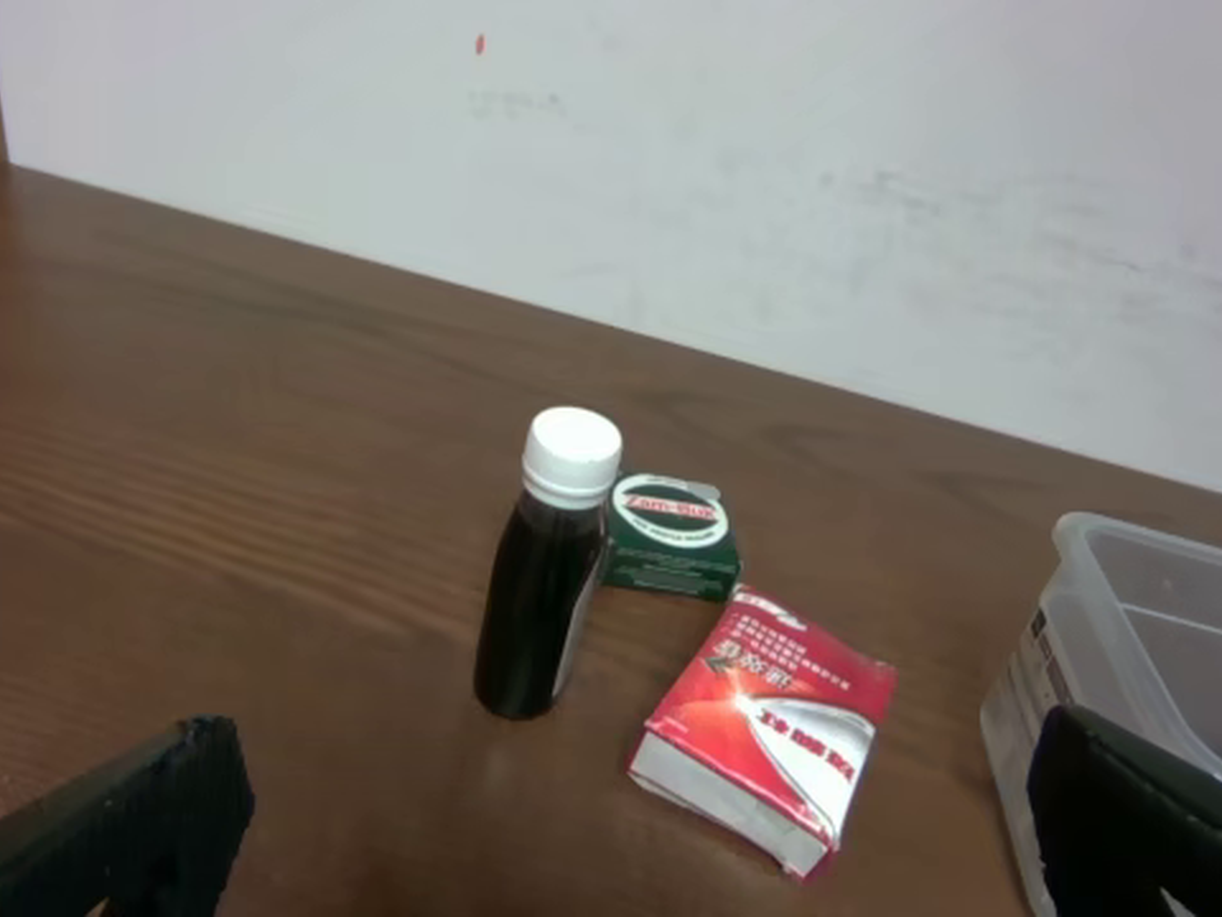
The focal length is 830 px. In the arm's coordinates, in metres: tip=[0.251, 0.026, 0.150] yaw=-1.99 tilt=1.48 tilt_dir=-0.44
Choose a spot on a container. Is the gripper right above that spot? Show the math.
Container: at (1220, 648)
Spot straight below the gripper: below the image
Gap right in the image ≈ 0.270 m
Gap up in the image ≈ 0.174 m
Image right, in the arm's axes = (cos(yaw), sin(yaw)) = (cos(-1.99), sin(-1.99)) = (-0.407, -0.913)
Image up, in the arm's axes = (-sin(yaw), cos(yaw)) = (0.913, -0.407)
Move = gap right × image right + gap up × image up = 0.270 × (-0.407, -0.913) + 0.174 × (0.913, -0.407) = (0.049, -0.317) m
New position = tip + move = (0.251, 0.026) + (0.049, -0.317) = (0.300, -0.291) m
Length of the move = √(0.049² + (-0.317)²) = 0.321 m
Lined up (within 0.02 m)? 0.321 ≥ 0.02, so no
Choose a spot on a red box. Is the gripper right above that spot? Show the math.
Red box: at (752, 752)
Spot straight below the gripper: below the image
Gap right in the image ≈ 0.077 m
Gap up in the image ≈ 0.115 m
Image right, in the arm's axes = (cos(yaw), sin(yaw)) = (cos(-1.99), sin(-1.99)) = (-0.407, -0.913)
Image up, in the arm's axes = (-sin(yaw), cos(yaw)) = (0.913, -0.407)
Move = gap right × image right + gap up × image up = 0.077 × (-0.407, -0.913) + 0.115 × (0.913, -0.407) = (0.074, -0.117) m
New position = tip + move = (0.251, 0.026) + (0.074, -0.117) = (0.325, -0.091) m
Length of the move = √(0.074² + (-0.117)²) = 0.138 m
Lined up (within 0.02 m)? 0.138 ≥ 0.02, so no
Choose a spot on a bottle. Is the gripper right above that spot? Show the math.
Bottle: at (553, 538)
Spot straight below the gripper: below the image
Gap right in the image ≈ -0.001 m
Gap up in the image ≈ 0.146 m
Image right, in the arm's axes = (cos(yaw), sin(yaw)) = (cos(-1.99), sin(-1.99)) = (-0.407, -0.913)
Image up, in the arm's axes = (-sin(yaw), cos(yaw)) = (0.913, -0.407)
Move = gap right × image right + gap up × image up = -0.001 × (-0.407, -0.913) + 0.146 × (0.913, -0.407) = (0.134, -0.059) m
New position = tip + move = (0.251, 0.026) + (0.134, -0.059) = (0.385, -0.033) m
Length of the move = √(0.134² + (-0.059)²) = 0.146 m
Lined up (within 0.02 m)? 0.146 ≥ 0.02, so no
